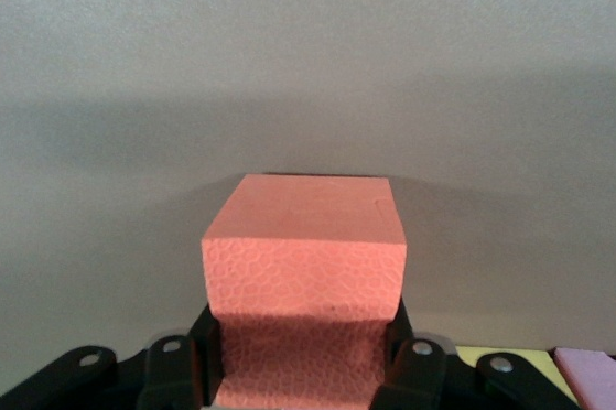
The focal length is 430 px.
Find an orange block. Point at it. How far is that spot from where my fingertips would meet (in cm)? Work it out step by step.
Where the fingertips would meet: at (308, 322), depth ≈ 16.4 cm
Orange block: at (303, 252), depth ≈ 12.1 cm
Forward = object depth - fingertip depth = 12.1 - 16.4 = -4.3 cm
Right of the fingertips ≈ 0.1 cm
Down from the fingertips ≈ -3.6 cm
Straight-line distance = √(forward² + right² + down²) = √((-4.3)² + 0.1² + (-3.6)²) = 5.6 cm
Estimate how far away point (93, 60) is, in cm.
17.7
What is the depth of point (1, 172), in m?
0.19
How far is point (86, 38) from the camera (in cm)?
17.4
